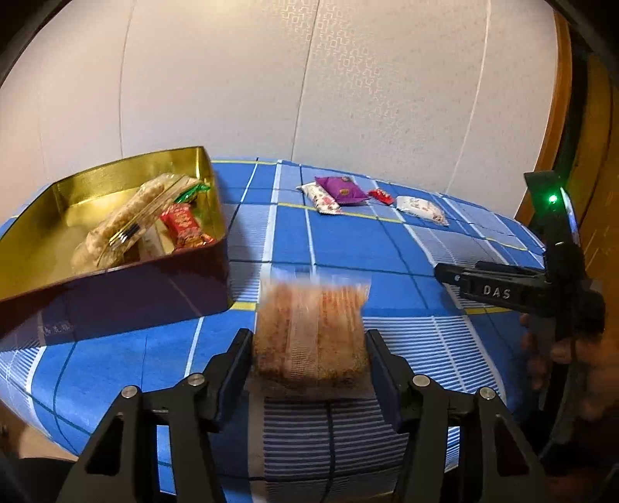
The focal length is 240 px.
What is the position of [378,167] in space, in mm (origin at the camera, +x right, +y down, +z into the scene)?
(157, -225, 473)

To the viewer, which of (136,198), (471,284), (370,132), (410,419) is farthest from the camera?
(370,132)

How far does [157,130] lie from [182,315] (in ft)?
1.48

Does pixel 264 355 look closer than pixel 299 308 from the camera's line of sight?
Yes

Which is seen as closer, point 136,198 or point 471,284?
point 136,198

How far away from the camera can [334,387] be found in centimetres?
11.0

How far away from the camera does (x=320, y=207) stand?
10.92 inches

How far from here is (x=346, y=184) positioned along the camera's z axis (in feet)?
1.00

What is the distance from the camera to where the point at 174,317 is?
0.13 m

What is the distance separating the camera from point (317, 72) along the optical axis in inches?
13.10

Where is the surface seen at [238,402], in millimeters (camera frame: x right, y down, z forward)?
(-36, 69, 107)

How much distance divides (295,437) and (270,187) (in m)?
0.30

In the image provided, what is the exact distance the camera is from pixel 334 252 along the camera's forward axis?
22.2 centimetres

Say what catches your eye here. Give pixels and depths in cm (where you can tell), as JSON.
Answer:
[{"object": "gold-lined tin", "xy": [216, 217]}, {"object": "tabletop", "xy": [359, 239], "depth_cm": 24.8}]

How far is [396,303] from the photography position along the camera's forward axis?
0.18 meters

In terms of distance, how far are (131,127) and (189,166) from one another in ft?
0.81

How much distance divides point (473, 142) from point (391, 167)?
250mm

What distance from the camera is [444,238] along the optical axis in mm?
290
